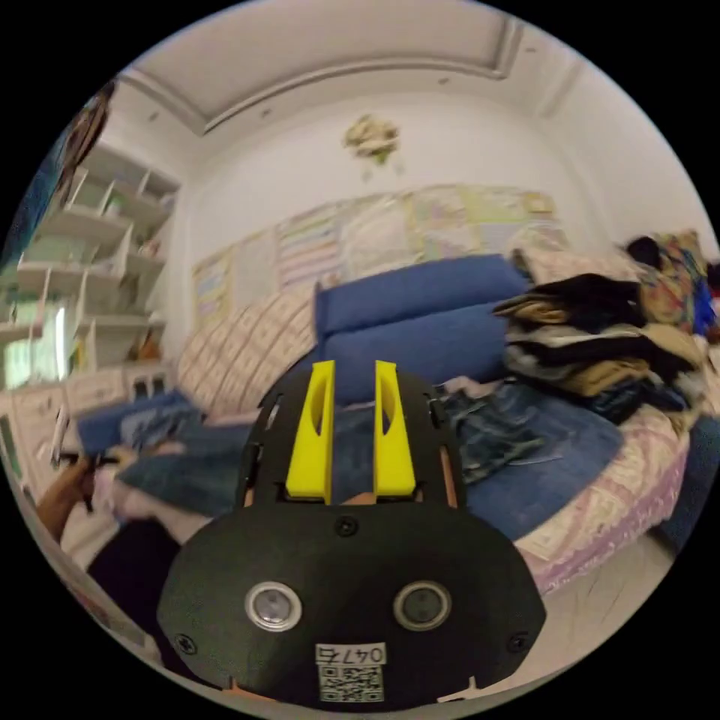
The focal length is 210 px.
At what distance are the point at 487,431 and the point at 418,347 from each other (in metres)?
0.609

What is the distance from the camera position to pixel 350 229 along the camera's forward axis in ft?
5.204

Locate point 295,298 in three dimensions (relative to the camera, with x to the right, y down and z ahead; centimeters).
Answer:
(-43.0, -42.4, 128.8)

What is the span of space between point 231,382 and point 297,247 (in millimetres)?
1279

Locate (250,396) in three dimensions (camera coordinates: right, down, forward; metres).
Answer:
(-0.693, 0.195, 1.189)

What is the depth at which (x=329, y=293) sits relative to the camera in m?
1.349

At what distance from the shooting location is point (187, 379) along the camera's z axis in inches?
52.45

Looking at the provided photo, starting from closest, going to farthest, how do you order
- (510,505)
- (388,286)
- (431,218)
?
(510,505) < (388,286) < (431,218)

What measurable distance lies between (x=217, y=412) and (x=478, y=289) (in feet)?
6.073

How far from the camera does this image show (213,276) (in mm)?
1860

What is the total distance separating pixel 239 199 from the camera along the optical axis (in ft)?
5.590

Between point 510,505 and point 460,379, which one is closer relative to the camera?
point 510,505

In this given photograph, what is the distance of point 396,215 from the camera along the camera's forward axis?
1520mm

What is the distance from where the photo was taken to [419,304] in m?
1.139

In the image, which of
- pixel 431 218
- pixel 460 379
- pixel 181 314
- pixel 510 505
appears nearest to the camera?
pixel 510 505

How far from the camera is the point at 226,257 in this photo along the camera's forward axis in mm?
1809

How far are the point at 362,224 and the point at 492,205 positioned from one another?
1256 millimetres

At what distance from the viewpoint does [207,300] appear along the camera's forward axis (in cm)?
190.0

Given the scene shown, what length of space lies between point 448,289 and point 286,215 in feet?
5.468

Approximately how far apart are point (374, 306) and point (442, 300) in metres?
0.389

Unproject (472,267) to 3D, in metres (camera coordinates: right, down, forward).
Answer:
(0.680, -0.598, 1.120)

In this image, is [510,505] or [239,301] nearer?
[510,505]

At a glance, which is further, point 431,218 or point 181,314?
point 181,314
